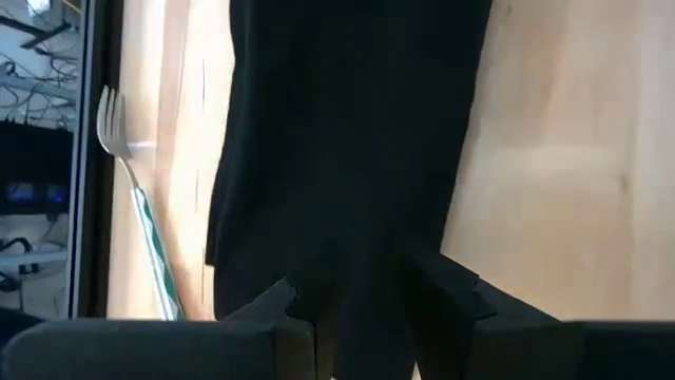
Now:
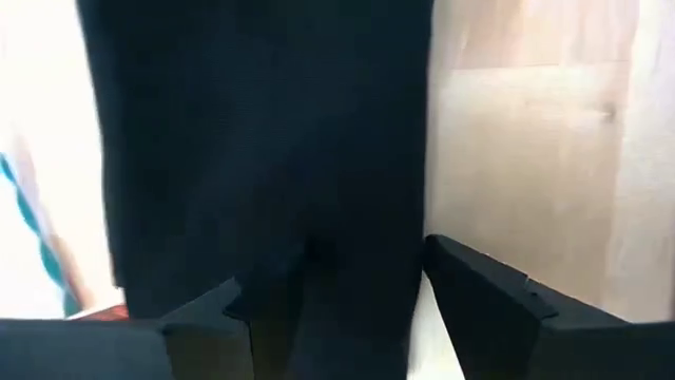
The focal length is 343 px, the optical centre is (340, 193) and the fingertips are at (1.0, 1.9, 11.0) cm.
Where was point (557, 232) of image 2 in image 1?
[584, 273]
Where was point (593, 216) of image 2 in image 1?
[614, 261]
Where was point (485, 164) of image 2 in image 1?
[514, 212]
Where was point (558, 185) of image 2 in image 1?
[582, 235]
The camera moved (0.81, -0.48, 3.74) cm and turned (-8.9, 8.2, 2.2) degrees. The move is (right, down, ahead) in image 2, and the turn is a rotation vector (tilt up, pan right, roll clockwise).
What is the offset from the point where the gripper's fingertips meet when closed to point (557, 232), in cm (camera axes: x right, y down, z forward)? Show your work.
Match in image 1: (584, 273)
Lens distortion: small
Without the rotation = (584, 273) rotated by (8.9, -8.2, -2.2) degrees = (514, 207)
Parallax in x = 514 − 557 = -43 px
Pixels from centre = 514 − 340 = 174 px
Depth = (focal length × move right − pixels from centre × move ahead) ÷ parallax = (343 × 0.81 − 174 × 3.74) ÷ (-43) = (277.83 − 650.76) ÷ (-43) = -372.93 ÷ (-43) = 8.7 cm
Right of the camera = (x − centre x) × depth ÷ focal length = (557 − 340) × 8.7 ÷ 343 = 5.5 cm
Down from the camera = (y − centre y) × depth ÷ focal length = (232 − 193) × 8.7 ÷ 343 = 1.0 cm
From the fingertips = (right, down, depth) − fingertips = (5.5, 1.0, 8.7) − (1.0, 1.9, 11.0) = (4.5, -0.9, -2.3) cm
Would closing now pinch that exact spot? maybe
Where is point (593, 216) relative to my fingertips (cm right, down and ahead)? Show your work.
Match in image 1: (614, 261)
Lens distortion: small
Without the rotation = (614, 261) rotated by (8.9, -8.2, -2.2) degrees = (539, 195)
Parallax in x = 539 − 593 = -54 px
Pixels from centre = 539 − 340 = 199 px
Depth = (focal length × move right − pixels from centre × move ahead) ÷ parallax = (343 × 0.81 − 199 × 3.74) ÷ (-54) = (277.83 − 744.26) ÷ (-54) = -466.43 ÷ (-54) = 8.6 cm
Right of the camera = (x − centre x) × depth ÷ focal length = (593 − 340) × 8.6 ÷ 343 = 6.3 cm
Down from the camera = (y − centre y) × depth ÷ focal length = (216 − 193) × 8.6 ÷ 343 = 0.6 cm
From the fingertips = (right, down, depth) − fingertips = (6.3, 0.6, 8.6) − (1.0, 1.9, 11.0) = (5.3, -1.3, -2.4) cm
Would closing now pinch that exact spot? no
